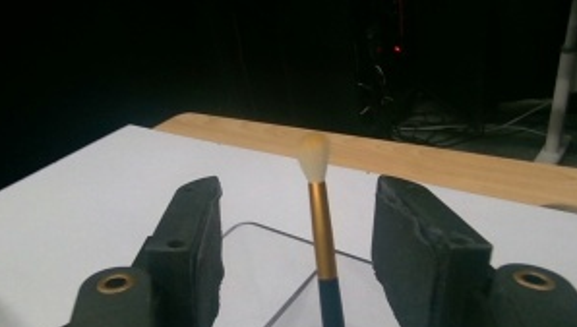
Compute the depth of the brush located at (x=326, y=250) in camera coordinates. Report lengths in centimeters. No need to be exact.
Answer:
15 centimeters
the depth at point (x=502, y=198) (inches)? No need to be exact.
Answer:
14 inches
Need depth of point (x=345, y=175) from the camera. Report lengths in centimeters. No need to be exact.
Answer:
40 centimeters
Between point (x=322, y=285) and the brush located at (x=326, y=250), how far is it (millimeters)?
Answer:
12 millimeters
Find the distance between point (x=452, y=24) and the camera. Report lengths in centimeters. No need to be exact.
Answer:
168 centimeters
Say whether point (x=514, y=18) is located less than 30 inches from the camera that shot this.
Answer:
no
